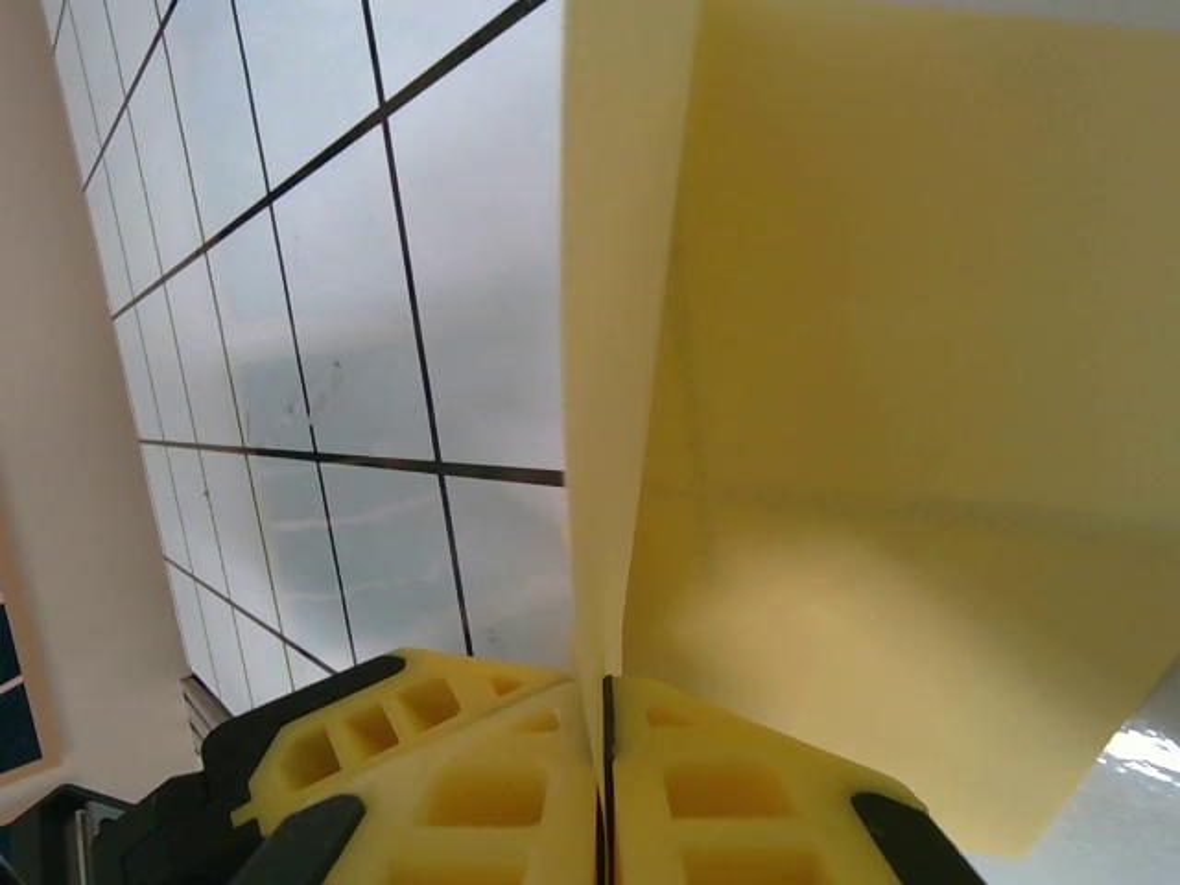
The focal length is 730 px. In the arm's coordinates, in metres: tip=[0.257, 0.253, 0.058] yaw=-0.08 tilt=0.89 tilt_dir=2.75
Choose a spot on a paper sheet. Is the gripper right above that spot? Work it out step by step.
Paper sheet: at (908, 548)
Where the gripper would land: (817, 610)
Error right in the image ≈ 0.015 m
Error up in the image ≈ 0.014 m
Image right, in the arm's axes = (cos(yaw), sin(yaw)) = (cos(-0.08), sin(-0.08)) = (0.997, -0.080)
Image up, in the arm's axes = (-sin(yaw), cos(yaw)) = (0.080, 0.997)
Move = error right × image right + error up × image up = 0.015 × (0.997, -0.080) + 0.014 × (0.080, 0.997) = (0.016, 0.013) m
New position = tip + move = (0.257, 0.253) + (0.016, 0.013) = (0.273, 0.266) m
Distance to move = √(0.016² + 0.013²) = 0.021 m
Lined up (within 0.02 m)? 0.021 ≥ 0.02, so no
